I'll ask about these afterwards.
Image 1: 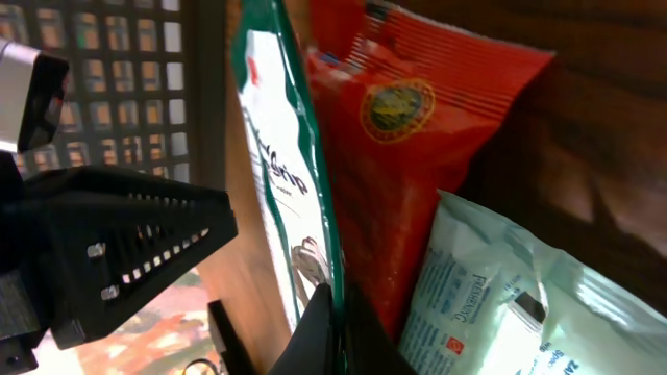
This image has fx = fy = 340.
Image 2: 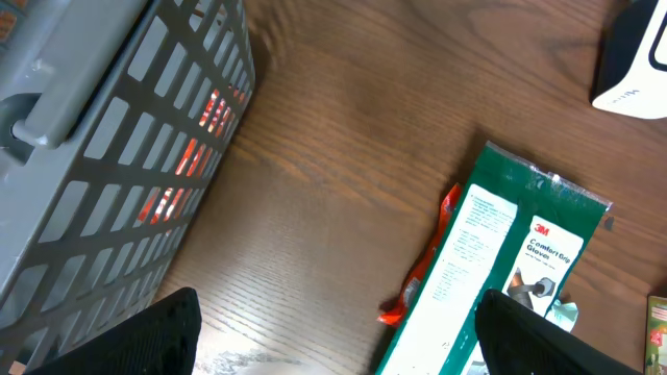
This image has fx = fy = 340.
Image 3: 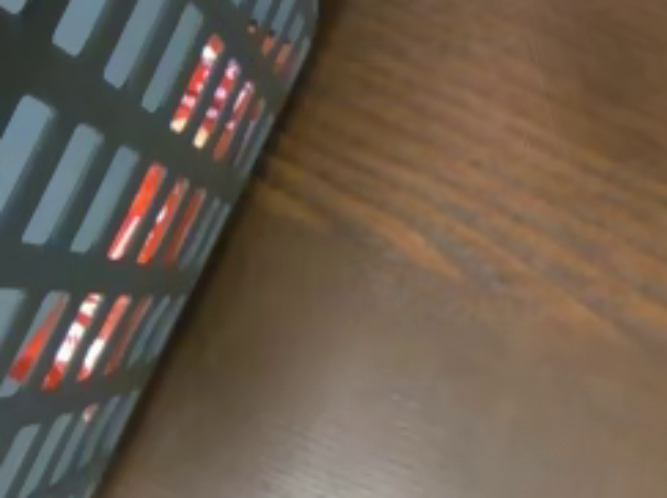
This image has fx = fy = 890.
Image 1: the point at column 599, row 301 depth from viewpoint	8.3 centimeters.
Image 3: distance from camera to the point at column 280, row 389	37.6 centimeters.
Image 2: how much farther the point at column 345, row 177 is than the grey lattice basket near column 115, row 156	22.5 centimeters.
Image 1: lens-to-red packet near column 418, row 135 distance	11.1 centimeters.
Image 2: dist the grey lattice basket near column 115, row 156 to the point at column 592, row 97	47.3 centimeters.
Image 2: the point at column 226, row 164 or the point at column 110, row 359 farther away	The point at column 226, row 164.
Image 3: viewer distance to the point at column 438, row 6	38.2 centimeters.
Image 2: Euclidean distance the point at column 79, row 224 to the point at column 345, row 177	25.9 centimeters.
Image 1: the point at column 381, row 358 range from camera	5.6 centimeters.
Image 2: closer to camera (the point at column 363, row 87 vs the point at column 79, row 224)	The point at column 79, row 224.
